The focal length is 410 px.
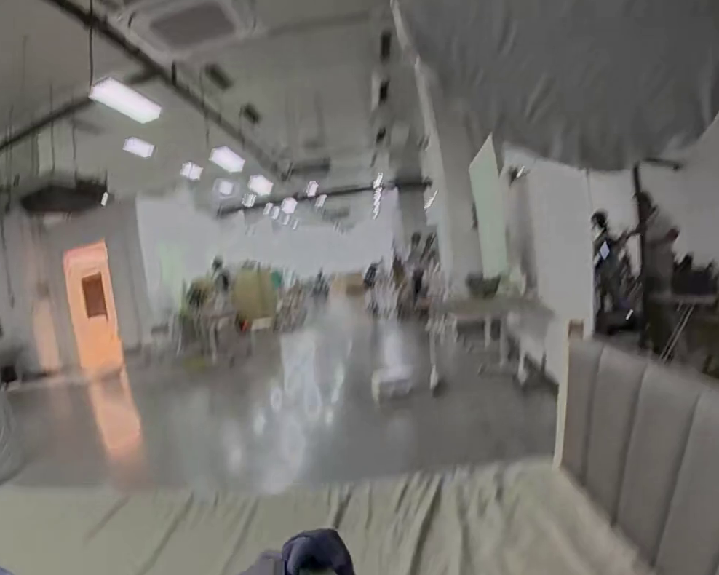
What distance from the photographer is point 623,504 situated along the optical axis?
761 mm

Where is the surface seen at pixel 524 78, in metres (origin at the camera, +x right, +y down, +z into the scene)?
(0.437, -0.562, 0.970)

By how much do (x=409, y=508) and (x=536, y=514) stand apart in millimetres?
315

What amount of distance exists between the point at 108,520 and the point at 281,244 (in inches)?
284.39

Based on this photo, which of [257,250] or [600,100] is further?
[257,250]

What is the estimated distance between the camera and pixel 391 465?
220.4 cm

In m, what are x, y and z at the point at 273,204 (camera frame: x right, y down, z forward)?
(-1.609, -1.664, 7.927)

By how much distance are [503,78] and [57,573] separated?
5.526 ft

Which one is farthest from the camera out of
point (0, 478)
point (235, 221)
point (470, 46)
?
point (235, 221)

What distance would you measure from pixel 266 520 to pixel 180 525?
0.24 meters

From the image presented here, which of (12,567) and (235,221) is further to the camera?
(235,221)

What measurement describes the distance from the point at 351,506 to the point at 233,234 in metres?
7.46

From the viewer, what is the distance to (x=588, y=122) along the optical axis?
958 mm

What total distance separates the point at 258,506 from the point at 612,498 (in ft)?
3.08

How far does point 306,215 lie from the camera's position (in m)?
8.03

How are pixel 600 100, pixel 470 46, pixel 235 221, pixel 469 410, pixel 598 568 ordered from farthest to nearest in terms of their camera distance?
pixel 235 221
pixel 469 410
pixel 470 46
pixel 600 100
pixel 598 568

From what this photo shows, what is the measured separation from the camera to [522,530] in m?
0.74

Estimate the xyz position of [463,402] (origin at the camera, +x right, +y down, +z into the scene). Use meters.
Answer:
(0.874, 0.899, 3.236)

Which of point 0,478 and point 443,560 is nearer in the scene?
point 443,560

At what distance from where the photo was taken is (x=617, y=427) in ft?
2.78

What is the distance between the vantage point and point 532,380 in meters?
3.65

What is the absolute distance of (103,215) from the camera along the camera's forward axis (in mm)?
6381

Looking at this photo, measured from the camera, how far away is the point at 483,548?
70.6cm
